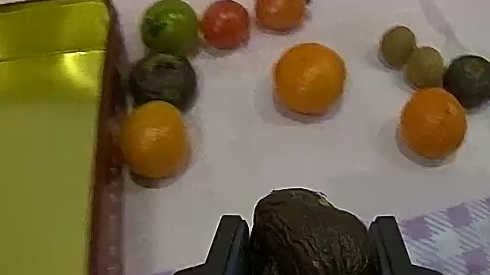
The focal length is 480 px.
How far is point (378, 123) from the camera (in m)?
0.271
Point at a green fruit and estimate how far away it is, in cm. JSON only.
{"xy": [167, 27], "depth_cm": 26.6}
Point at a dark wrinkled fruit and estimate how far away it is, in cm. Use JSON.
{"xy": [159, 76], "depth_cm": 24.9}
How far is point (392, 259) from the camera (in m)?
0.100
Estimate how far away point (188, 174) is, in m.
0.240
